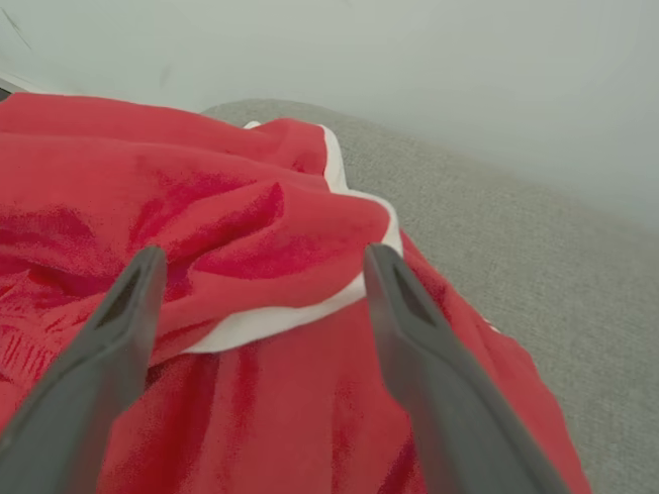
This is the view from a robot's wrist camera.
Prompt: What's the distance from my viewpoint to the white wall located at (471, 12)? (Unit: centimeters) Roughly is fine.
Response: 41

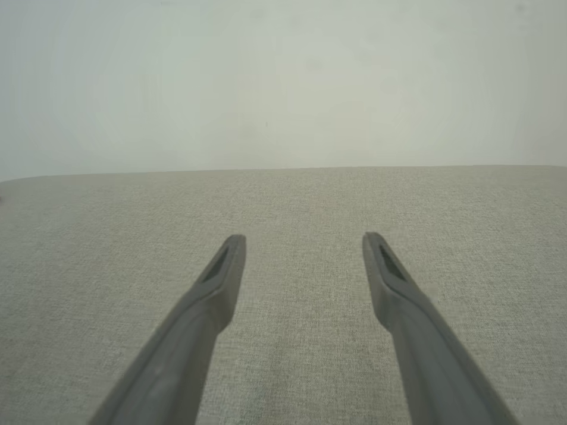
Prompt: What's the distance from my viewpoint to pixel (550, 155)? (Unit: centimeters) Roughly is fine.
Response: 53

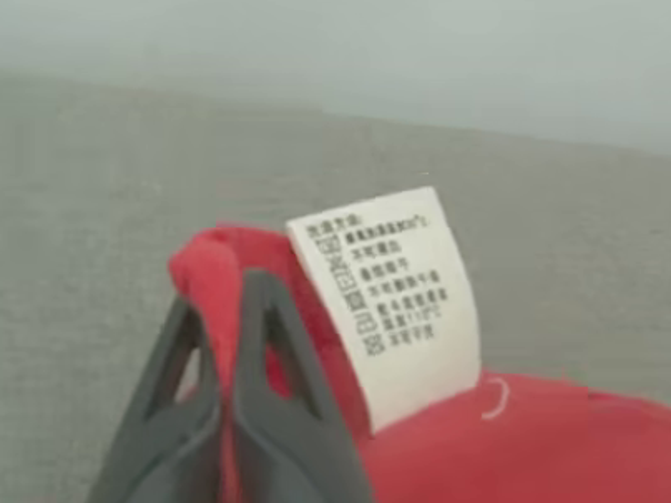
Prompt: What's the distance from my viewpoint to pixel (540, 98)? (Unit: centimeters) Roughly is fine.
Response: 63

